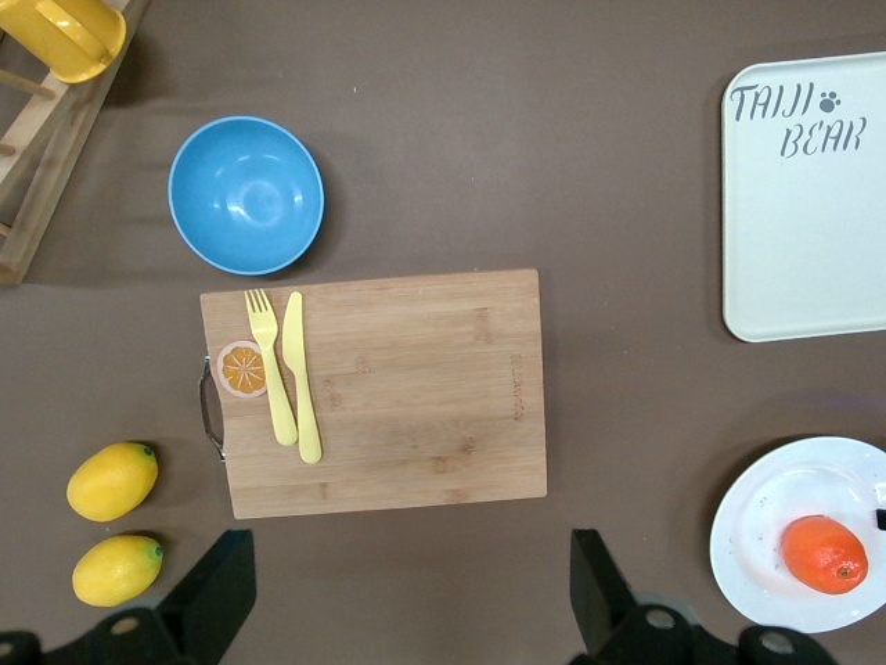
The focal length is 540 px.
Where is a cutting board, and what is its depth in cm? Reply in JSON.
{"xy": [425, 363], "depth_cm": 53.6}
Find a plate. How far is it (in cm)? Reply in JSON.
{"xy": [805, 121], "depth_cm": 51.5}
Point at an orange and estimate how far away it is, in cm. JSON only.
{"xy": [823, 553], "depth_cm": 53.2}
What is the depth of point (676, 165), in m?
0.521
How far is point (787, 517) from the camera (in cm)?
58.2
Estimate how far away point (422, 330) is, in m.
0.530
